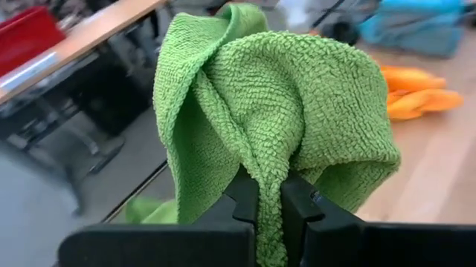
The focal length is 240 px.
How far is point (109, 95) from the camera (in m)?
2.325
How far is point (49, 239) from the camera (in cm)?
171.7
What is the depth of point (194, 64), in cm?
9.8
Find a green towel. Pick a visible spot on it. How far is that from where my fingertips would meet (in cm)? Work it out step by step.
Where the fingertips would meet: pixel (262, 178), depth ≈ 11.0 cm
Green towel: pixel (269, 223), depth ≈ 8.3 cm
Ahead = object depth - fingertip depth = 8.3 - 11.0 = -2.7 cm
Right of the fingertips ≈ 0.0 cm
Down from the fingertips ≈ 1.1 cm
Total distance = √(ahead² + right² + down²) = √((-2.7)² + 0.0² + 1.1²) = 2.9 cm
